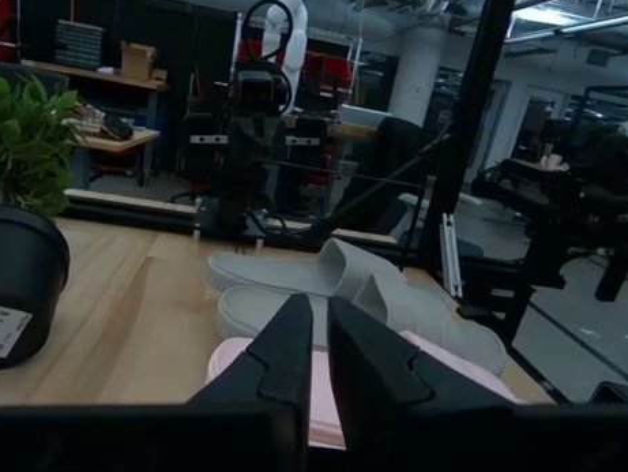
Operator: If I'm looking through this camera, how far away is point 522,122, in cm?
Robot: 541.9
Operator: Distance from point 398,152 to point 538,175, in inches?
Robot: 55.4
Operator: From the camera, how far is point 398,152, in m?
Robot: 2.212
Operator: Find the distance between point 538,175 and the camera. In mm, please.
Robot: 838
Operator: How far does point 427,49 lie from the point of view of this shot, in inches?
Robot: 204.1
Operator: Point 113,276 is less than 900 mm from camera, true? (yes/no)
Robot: Yes
